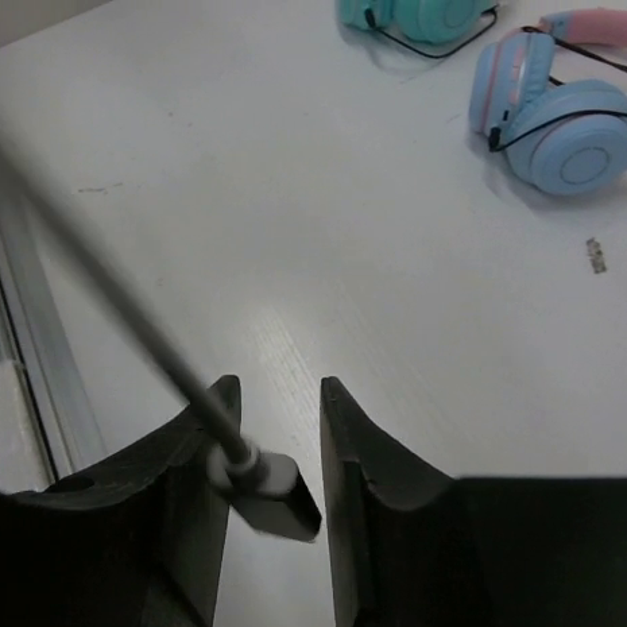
After going 25 inches forward, am I still short of the ear cup seen at (513,68)?
A: No
B: Yes
A
After going 23 inches forward, am I still short of the headphones seen at (571,138)?
A: Yes
B: No
B
How far do the fingertips need to slide left or right to match up with the ear cup seen at (513,68)?
A: 6.5 inches left
B: 6.5 inches right
B
gripper has to go left to reach the headphones seen at (571,138)?
A: Yes
B: No
B
